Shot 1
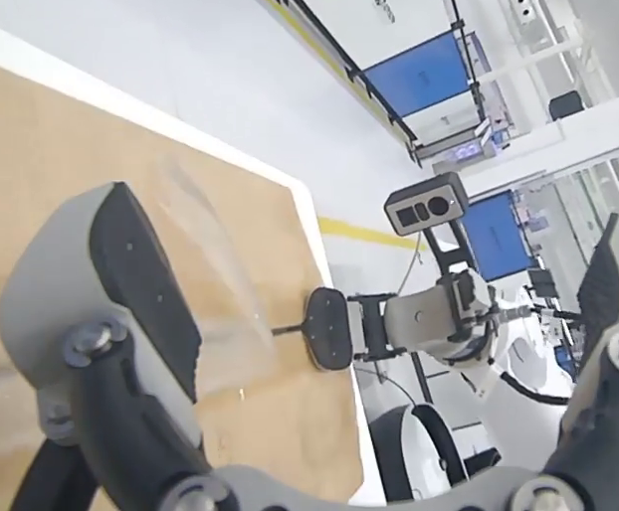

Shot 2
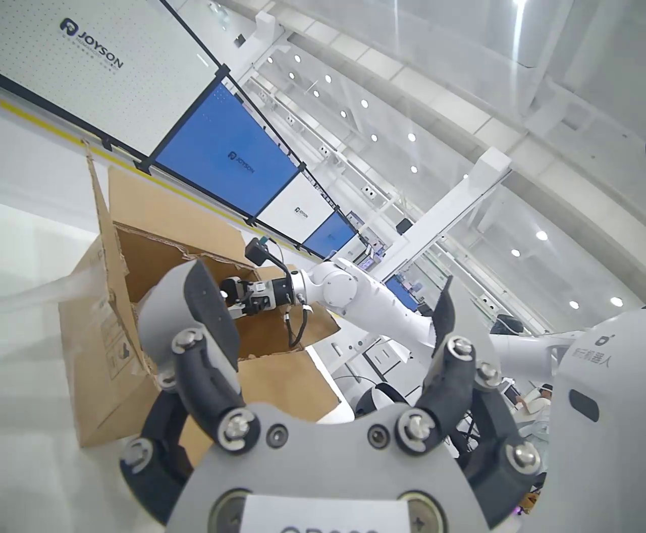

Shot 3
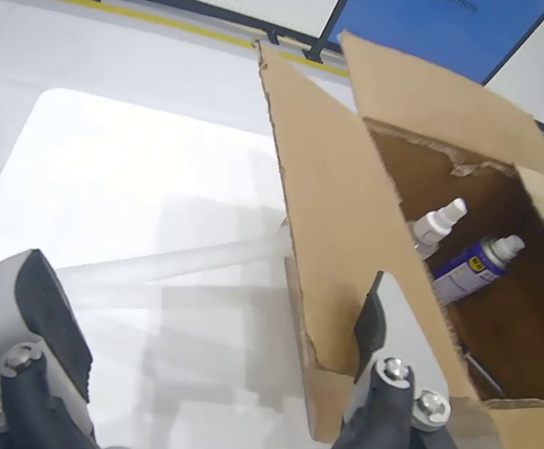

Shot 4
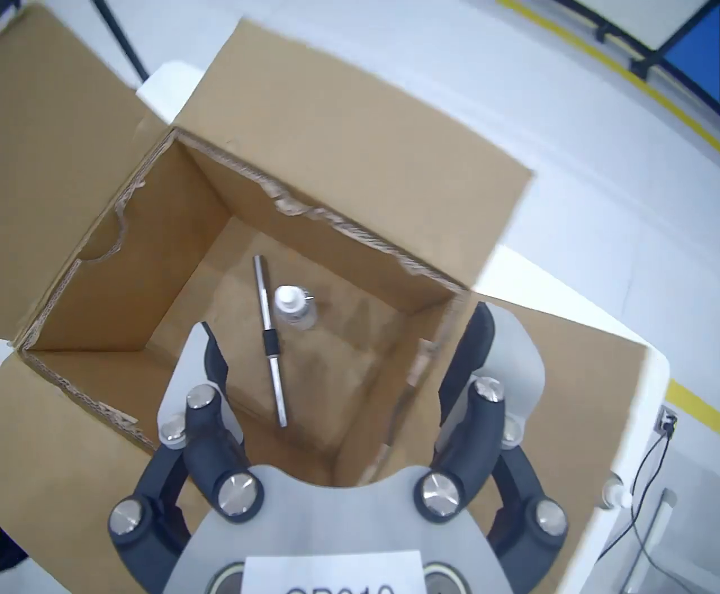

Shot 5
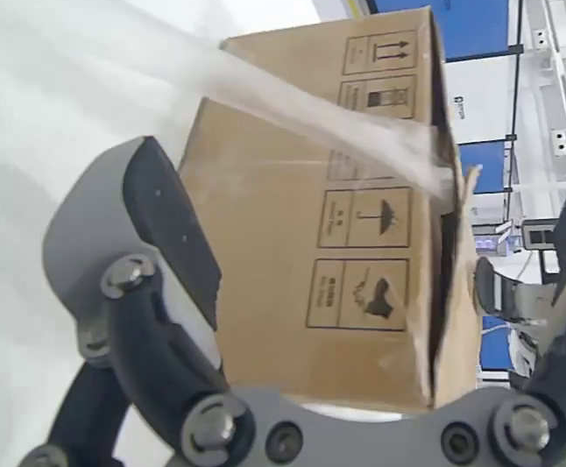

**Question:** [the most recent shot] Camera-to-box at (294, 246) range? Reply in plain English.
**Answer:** Somewhere near 0.23 metres.

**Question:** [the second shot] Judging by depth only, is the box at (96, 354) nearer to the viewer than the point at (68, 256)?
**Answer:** yes

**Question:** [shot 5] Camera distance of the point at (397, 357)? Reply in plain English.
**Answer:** Close to 0.19 metres.

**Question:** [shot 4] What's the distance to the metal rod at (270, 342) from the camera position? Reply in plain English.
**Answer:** Looks like 0.34 metres.

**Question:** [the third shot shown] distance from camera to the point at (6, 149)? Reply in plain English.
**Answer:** Roughly 1.02 metres from the viewpoint.

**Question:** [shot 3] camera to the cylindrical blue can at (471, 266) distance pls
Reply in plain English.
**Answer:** It's about 0.39 metres away.

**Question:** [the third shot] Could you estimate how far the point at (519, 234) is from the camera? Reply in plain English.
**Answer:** It's about 0.42 metres away.

